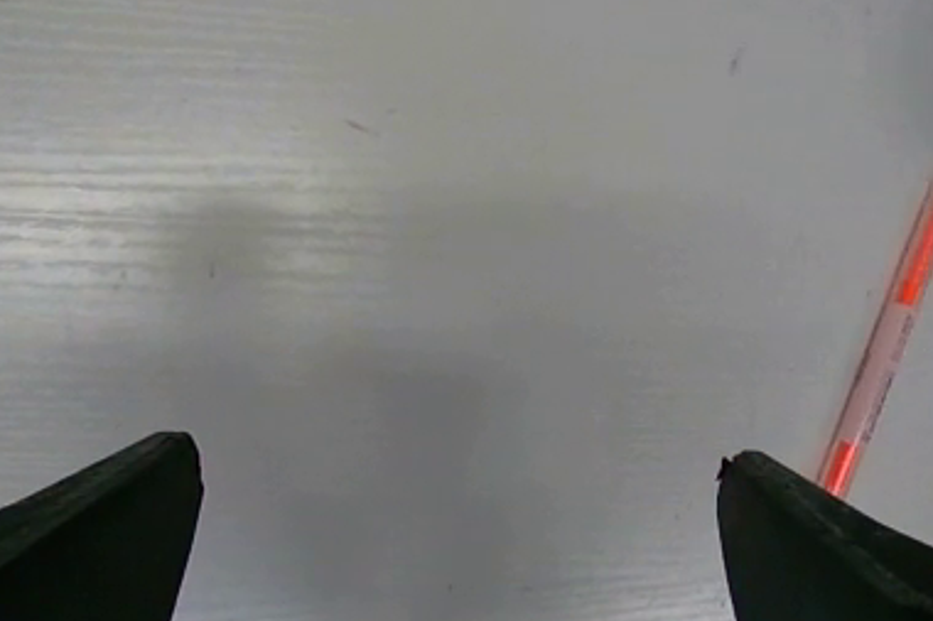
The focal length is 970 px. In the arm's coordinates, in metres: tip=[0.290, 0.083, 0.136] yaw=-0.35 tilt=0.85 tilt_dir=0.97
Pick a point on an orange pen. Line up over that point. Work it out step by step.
Orange pen: pixel (887, 347)
Going straight down, the gripper lands at: (350, 385)
Offset right in the image ≈ 0.177 m
Offset up in the image ≈ 0.009 m
Image right, in the arm's axes = (cos(yaw), sin(yaw)) = (cos(-0.35), sin(-0.35)) = (0.939, -0.343)
Image up, in the arm's axes = (-sin(yaw), cos(yaw)) = (0.343, 0.939)
Move = offset right * image right + offset up * image up = 0.177 * (0.939, -0.343) + 0.009 * (0.343, 0.939) = (0.169, -0.052) m
New position = tip + move = (0.290, 0.083) + (0.169, -0.052) = (0.459, 0.031) m
Distance to move = sqrt(0.169^2 + (-0.052)^2) = 0.177 m
Lined up to begin with (within 0.02 m)? 0.177 >= 0.02, so no
